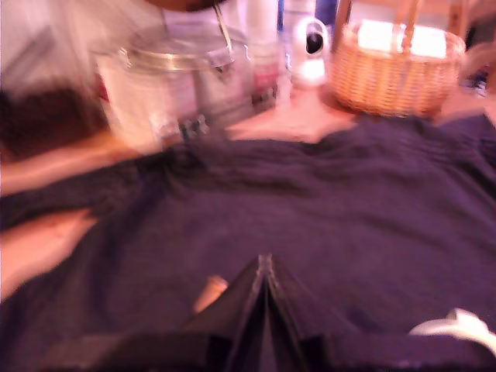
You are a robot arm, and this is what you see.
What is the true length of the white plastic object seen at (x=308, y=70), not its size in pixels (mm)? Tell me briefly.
close to 149 millimetres
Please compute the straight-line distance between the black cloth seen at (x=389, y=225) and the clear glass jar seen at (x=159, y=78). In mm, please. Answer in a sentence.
I'd say 349 millimetres.
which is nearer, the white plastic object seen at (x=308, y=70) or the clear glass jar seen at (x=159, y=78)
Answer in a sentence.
The nearer one is the clear glass jar.
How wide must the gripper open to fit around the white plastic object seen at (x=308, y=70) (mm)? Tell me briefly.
roughly 84 millimetres
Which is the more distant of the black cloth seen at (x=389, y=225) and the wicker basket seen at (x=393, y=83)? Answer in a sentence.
The wicker basket, it's more distant.
